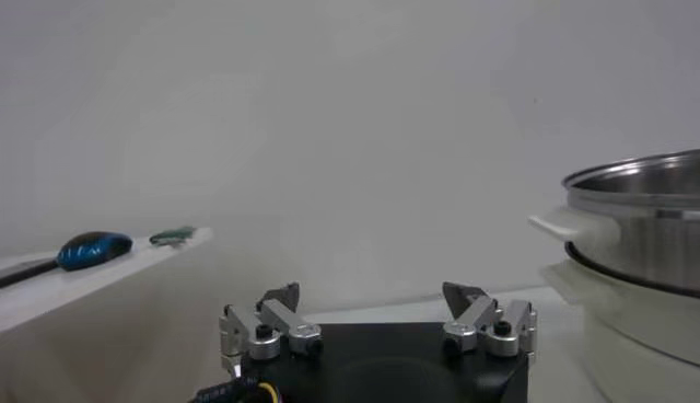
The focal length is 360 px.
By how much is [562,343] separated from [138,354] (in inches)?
32.52

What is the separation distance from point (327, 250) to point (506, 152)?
1.200 ft

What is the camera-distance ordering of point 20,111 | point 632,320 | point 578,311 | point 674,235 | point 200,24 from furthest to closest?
1. point 20,111
2. point 200,24
3. point 578,311
4. point 632,320
5. point 674,235

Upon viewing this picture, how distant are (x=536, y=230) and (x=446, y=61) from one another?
0.33 meters

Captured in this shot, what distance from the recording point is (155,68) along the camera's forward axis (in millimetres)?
643

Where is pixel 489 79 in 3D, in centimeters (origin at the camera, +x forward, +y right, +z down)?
(59.8, 22.7, -20.9)

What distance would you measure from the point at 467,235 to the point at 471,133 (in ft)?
0.60

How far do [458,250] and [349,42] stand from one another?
41.3 cm

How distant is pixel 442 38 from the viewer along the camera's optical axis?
1.942 ft

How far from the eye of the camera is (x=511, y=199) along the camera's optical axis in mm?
632

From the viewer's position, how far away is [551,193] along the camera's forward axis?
62.3 cm

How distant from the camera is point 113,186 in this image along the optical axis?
2.283 feet

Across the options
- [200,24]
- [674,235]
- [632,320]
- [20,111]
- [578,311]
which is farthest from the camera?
[20,111]

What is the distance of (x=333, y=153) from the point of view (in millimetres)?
646

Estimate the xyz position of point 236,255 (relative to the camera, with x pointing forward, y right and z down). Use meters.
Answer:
(0.705, -0.229, 0.099)

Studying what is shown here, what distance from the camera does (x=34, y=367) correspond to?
824 millimetres

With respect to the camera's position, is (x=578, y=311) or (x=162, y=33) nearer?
(x=578, y=311)

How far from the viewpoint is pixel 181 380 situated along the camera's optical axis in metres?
0.79

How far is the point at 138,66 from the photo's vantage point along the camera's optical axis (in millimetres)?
645

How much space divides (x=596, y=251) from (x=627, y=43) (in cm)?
44.5

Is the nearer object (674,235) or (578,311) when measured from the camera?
(674,235)

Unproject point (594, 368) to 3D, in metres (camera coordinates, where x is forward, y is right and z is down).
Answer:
(0.363, 0.246, 0.167)

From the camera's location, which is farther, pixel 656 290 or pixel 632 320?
pixel 632 320
